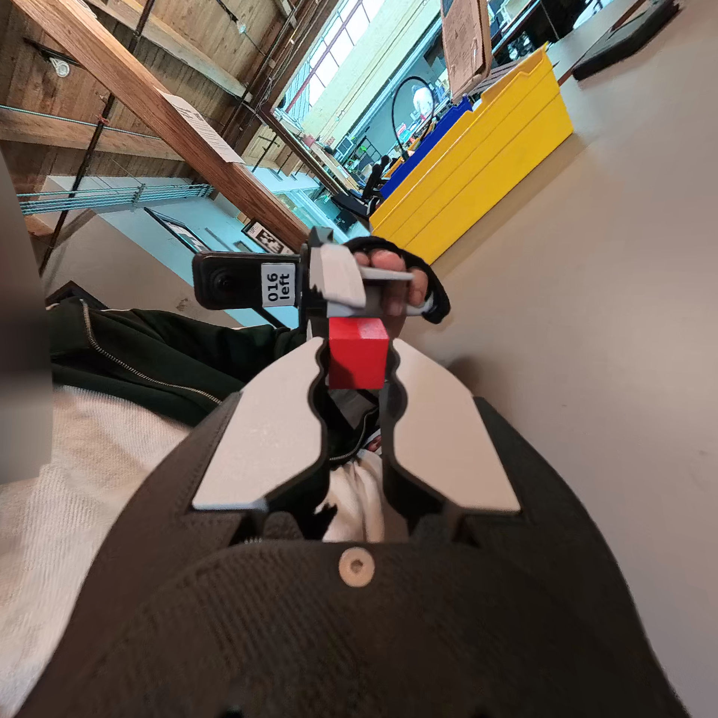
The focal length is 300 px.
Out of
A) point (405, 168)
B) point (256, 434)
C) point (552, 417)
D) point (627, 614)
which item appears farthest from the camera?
point (405, 168)

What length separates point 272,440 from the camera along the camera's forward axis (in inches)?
3.09

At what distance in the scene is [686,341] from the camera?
0.141 metres

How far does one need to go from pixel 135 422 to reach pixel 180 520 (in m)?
0.282

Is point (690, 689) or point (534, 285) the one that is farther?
point (534, 285)

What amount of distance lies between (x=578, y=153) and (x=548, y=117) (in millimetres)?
78

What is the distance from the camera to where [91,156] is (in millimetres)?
3341

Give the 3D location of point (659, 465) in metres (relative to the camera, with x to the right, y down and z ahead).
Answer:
(0.120, 0.043, 0.120)

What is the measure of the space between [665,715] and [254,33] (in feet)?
21.507

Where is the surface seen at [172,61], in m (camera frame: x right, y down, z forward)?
(-2.211, -3.521, 3.565)

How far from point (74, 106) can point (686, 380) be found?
4709 millimetres

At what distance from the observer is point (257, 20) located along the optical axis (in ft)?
13.795

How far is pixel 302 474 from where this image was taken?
70 millimetres

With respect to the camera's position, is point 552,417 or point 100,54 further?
point 100,54

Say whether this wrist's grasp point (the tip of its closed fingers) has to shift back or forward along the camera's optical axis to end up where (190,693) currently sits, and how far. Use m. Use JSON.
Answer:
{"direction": "back", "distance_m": 0.107}

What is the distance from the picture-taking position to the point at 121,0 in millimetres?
2403

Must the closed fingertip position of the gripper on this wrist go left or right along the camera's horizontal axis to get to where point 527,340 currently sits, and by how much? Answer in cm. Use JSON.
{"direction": "right", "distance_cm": 12.3}

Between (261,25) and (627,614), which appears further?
(261,25)

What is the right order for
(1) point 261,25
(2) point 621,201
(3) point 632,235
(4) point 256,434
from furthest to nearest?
(1) point 261,25, (2) point 621,201, (3) point 632,235, (4) point 256,434

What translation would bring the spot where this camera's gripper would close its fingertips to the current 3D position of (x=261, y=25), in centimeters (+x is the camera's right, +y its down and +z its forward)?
(-139.5, -476.7, 416.8)

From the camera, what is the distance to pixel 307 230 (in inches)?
74.54

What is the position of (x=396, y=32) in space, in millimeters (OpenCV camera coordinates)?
(625, -5375, 4962)

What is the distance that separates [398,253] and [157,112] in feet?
6.818

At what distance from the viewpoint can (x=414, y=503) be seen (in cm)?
7.2

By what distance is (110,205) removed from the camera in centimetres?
362.3

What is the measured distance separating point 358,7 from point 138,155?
4.219 m

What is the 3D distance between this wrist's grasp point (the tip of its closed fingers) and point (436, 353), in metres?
0.173
